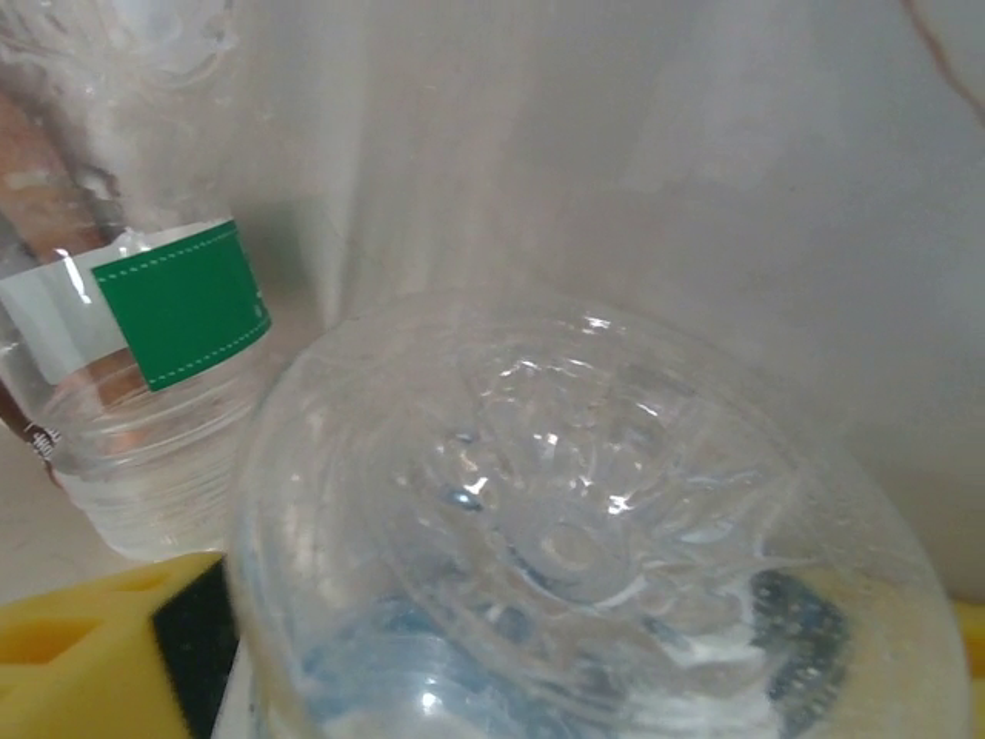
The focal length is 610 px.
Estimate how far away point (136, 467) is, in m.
0.093
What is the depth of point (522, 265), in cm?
8.5
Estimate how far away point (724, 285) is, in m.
0.071
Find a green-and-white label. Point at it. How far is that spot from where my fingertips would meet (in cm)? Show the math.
Where the fingertips would meet: pixel (498, 585), depth ≈ 9.4 cm
Green-and-white label: pixel (182, 299), depth ≈ 8.7 cm
Forward = object depth - fingertip depth = 8.7 - 9.4 = -0.7 cm
Right of the fingertips ≈ -4.6 cm
Down from the fingertips ≈ -4.4 cm
Straight-line distance = sqrt(forward^2 + right^2 + down^2) = sqrt((-0.7)^2 + (-4.6)^2 + (-4.4)^2) = 6.4 cm
